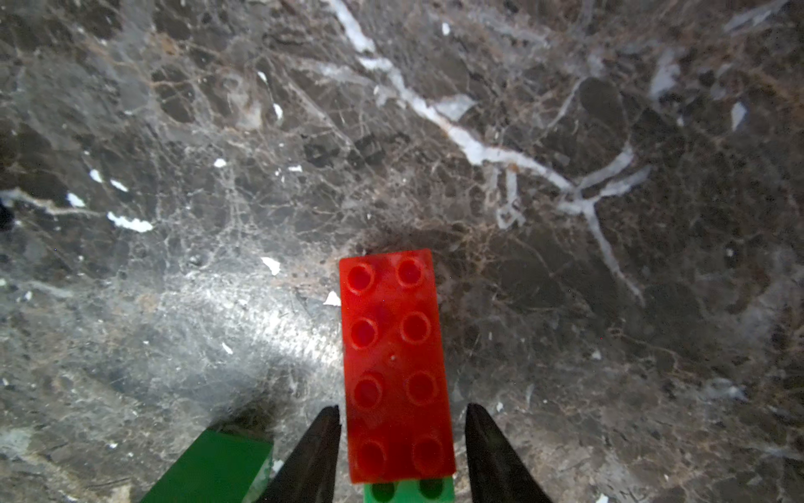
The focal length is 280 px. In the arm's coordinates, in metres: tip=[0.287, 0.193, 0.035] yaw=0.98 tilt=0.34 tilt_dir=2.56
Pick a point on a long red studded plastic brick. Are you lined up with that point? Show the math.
Long red studded plastic brick: pixel (398, 400)
Going straight down, the gripper lands at: (400, 419)
Offset right in the image ≈ -0.001 m
Offset up in the image ≈ 0.012 m
Image right, in the arm's axes = (cos(yaw), sin(yaw)) = (cos(0.98), sin(0.98)) = (0.557, 0.830)
Image up, in the arm's axes = (-sin(yaw), cos(yaw)) = (-0.830, 0.557)
Move = offset right × image right + offset up × image up = -0.001 × (0.557, 0.830) + 0.012 × (-0.830, 0.557) = (-0.011, 0.006) m
Goal = tip + move = (0.287, 0.193) + (-0.011, 0.006) = (0.276, 0.199) m
Distance to move = √((-0.011)² + 0.006²) = 0.013 m
Lined up (within 0.02 m)? 0.013 < 0.02, so yes
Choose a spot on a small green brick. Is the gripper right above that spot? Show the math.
Small green brick: pixel (406, 488)
Going straight down, the gripper lands at: (400, 419)
Offset right in the image ≈ 0.002 m
Offset up in the image ≈ -0.013 m
Image right, in the arm's axes = (cos(yaw), sin(yaw)) = (cos(0.98), sin(0.98)) = (0.557, 0.830)
Image up, in the arm's axes = (-sin(yaw), cos(yaw)) = (-0.830, 0.557)
Move = offset right × image right + offset up × image up = 0.002 × (0.557, 0.830) + (-0.013) × (-0.830, 0.557) = (0.012, -0.006) m
Goal = tip + move = (0.287, 0.193) + (0.012, -0.006) = (0.299, 0.187) m
Distance to move = √(0.012² + (-0.006)²) = 0.013 m
Lined up (within 0.02 m)? 0.013 < 0.02, so yes
